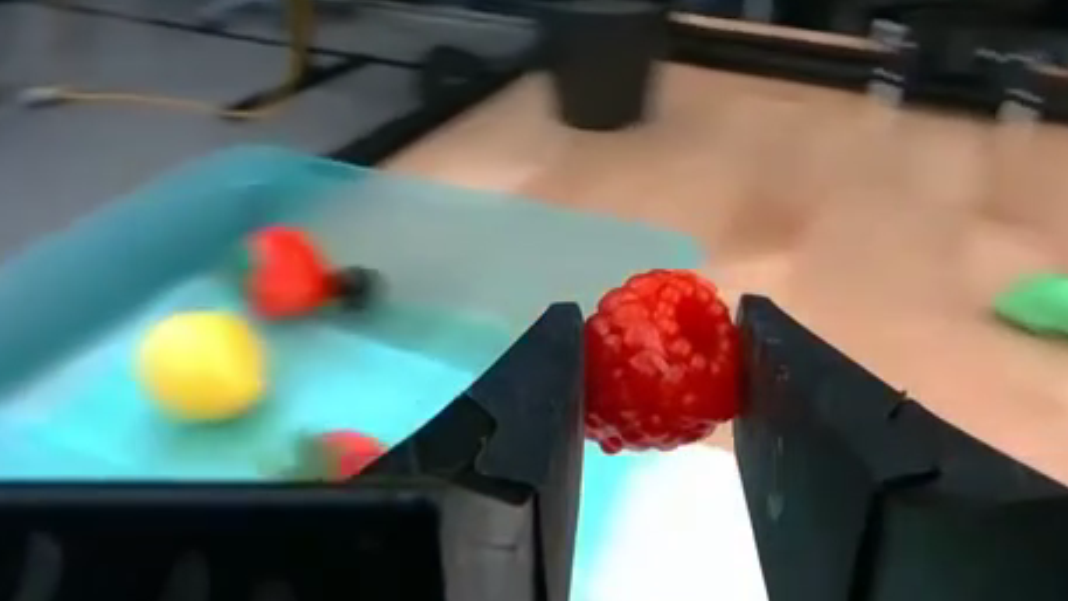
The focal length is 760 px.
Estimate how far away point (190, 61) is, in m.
3.464
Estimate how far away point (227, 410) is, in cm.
30.1
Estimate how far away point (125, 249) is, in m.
0.345
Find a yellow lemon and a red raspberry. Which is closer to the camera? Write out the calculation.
Yellow lemon: pixel (202, 354), depth ≈ 29.4 cm
Red raspberry: pixel (660, 330), depth ≈ 9.7 cm
Depths: 9.7 < 29.4
Closer: red raspberry
